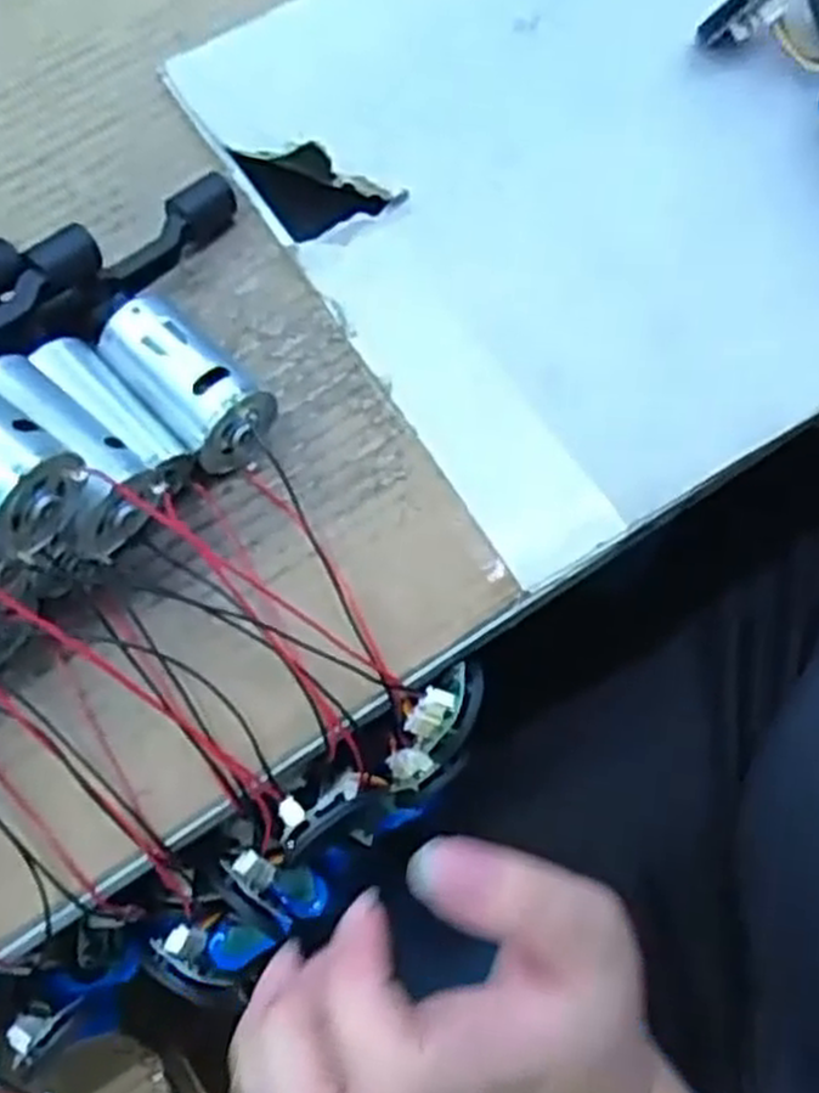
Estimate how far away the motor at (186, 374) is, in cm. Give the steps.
Edge pixels: (108, 318), (257, 451)
Real size: about 7.1 cm
Size in pixels = sqrt((257 - 108)^2 + (451 - 318)^2) = 200 px
Focal length: about 960 px
Distance from the camera = focal length * real size / size in pixels = 960 * 7.1 / 200 = 34.1 cm
